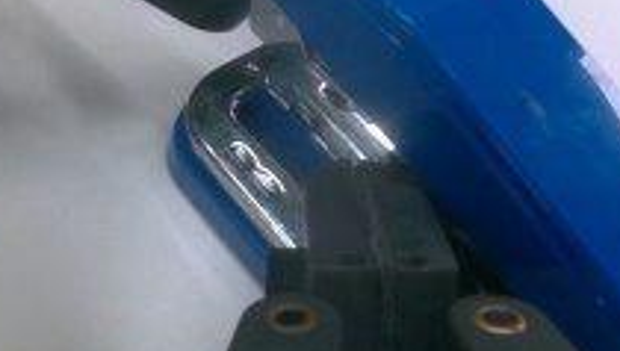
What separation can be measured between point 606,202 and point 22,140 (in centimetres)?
11.3

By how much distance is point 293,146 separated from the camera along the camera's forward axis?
0.116 metres

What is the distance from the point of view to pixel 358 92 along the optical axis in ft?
0.309

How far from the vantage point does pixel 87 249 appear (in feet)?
0.398

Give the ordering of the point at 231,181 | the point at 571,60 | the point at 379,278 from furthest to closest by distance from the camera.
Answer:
the point at 231,181, the point at 571,60, the point at 379,278

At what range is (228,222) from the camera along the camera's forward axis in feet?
0.392

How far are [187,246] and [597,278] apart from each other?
0.243 ft

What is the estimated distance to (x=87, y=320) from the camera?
0.113 meters

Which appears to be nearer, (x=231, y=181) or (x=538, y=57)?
(x=538, y=57)

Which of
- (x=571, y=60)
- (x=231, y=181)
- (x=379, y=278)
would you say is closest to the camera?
(x=379, y=278)

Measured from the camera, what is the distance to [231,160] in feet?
0.384

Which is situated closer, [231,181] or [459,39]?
[459,39]

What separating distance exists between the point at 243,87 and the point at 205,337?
0.156 ft

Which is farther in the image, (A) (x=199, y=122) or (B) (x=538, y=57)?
(A) (x=199, y=122)

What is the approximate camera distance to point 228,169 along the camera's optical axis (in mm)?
117

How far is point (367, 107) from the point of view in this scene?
0.088 meters

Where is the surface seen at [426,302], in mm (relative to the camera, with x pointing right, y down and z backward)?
(12, 13, -67)

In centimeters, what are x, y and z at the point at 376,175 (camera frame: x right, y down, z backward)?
(0.9, 0.0, -9.1)

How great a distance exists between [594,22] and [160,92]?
11.5 centimetres

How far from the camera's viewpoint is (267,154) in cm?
11.7

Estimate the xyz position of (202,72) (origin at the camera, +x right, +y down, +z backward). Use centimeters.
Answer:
(-2.5, -2.4, -15.1)

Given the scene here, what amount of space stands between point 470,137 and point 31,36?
0.118 m

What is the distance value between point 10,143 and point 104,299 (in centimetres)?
4.4
